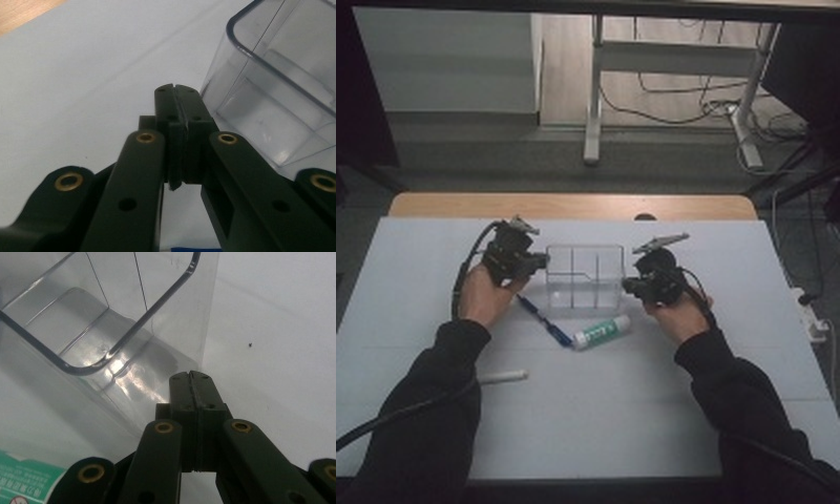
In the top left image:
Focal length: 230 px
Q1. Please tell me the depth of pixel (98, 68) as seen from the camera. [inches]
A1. Around 6.9 inches

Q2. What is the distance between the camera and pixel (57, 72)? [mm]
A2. Around 169 millimeters

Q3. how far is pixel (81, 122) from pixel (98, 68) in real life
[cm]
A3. Around 4.7 centimeters

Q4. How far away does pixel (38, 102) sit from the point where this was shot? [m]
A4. Around 0.158 meters

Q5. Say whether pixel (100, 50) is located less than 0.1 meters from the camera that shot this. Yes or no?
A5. No

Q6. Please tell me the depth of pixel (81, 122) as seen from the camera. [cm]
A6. Around 15.5 centimeters

